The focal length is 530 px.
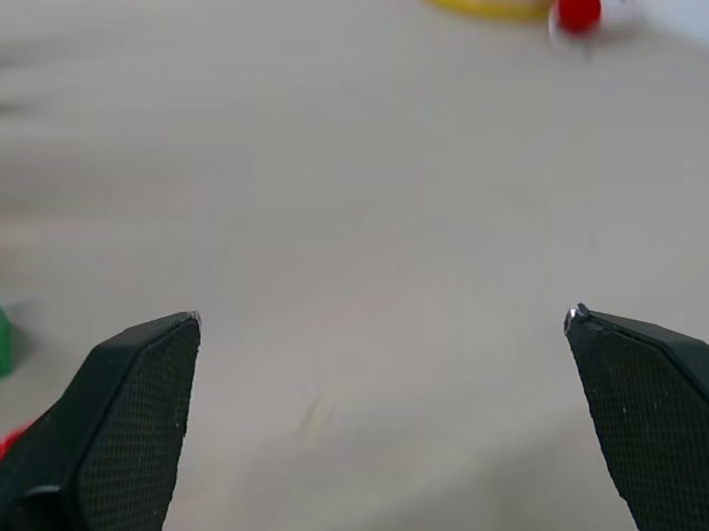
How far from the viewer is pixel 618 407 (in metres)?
0.085

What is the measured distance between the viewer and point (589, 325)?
9.4cm

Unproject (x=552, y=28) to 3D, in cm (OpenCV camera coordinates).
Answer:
(19.3, -23.1, 52.6)

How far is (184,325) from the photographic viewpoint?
0.091m

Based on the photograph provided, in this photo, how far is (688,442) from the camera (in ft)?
0.225

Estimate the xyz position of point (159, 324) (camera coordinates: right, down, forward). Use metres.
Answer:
(-0.033, 0.010, 0.089)

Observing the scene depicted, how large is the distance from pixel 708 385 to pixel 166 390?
75 millimetres

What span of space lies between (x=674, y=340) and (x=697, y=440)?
15 millimetres

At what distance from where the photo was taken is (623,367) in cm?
8.3

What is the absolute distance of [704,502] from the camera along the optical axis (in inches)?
2.58

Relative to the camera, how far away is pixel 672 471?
0.072 metres

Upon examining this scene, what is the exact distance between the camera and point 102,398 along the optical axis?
2.48 inches

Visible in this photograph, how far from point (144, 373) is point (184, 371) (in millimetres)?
18

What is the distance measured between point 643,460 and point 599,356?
0.018 metres

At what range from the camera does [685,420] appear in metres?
0.069

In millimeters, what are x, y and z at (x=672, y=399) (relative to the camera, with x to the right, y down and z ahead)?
(42, 18, 72)

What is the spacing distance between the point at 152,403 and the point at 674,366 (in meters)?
0.072
